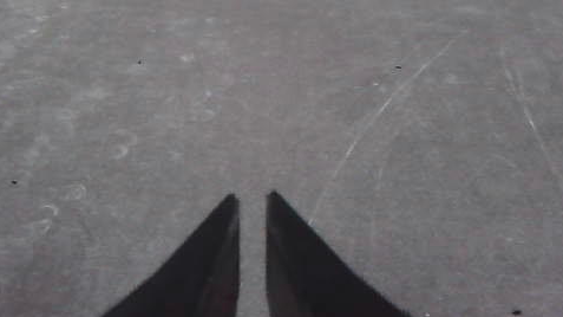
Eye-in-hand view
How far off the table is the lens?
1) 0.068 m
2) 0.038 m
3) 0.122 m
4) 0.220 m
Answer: 4
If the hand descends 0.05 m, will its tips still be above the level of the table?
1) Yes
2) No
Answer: 1
